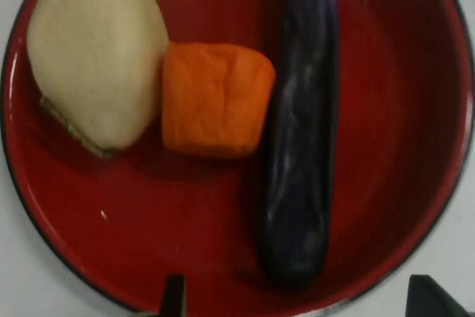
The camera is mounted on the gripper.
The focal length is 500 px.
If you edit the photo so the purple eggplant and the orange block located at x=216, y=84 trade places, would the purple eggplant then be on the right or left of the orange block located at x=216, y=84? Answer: left
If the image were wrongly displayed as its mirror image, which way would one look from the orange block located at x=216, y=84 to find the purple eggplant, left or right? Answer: left
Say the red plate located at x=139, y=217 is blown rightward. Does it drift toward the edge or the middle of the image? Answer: the middle
